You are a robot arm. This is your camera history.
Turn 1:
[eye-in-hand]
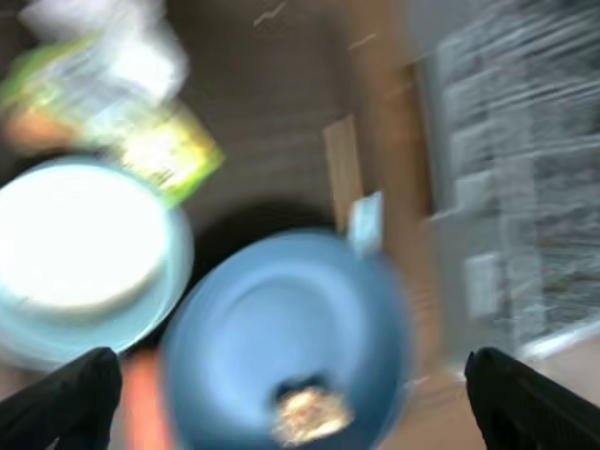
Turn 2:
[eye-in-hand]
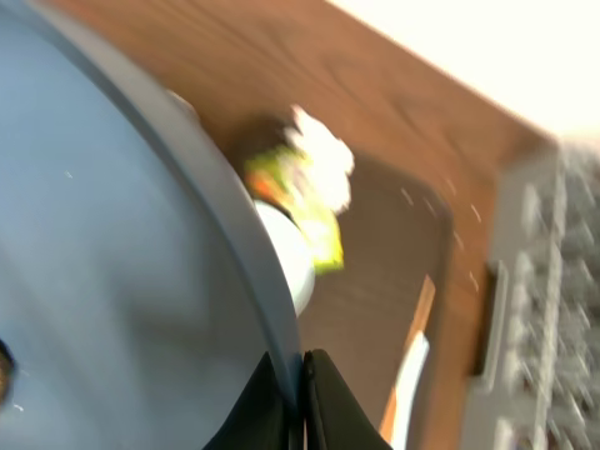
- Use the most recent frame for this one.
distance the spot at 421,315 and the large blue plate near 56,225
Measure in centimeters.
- The distance is about 42.7 cm.
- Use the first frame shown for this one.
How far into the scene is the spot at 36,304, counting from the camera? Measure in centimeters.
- Looks like 26.5 cm.
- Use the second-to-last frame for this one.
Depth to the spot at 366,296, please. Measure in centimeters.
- About 34.6 cm.
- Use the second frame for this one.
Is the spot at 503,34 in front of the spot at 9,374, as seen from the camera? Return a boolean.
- false
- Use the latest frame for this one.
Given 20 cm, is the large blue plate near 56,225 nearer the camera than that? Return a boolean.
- true
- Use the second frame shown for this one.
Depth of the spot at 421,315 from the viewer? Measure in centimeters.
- The depth is 47.8 cm.
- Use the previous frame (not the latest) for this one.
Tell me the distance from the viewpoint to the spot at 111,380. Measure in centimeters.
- It's 9.2 cm away.
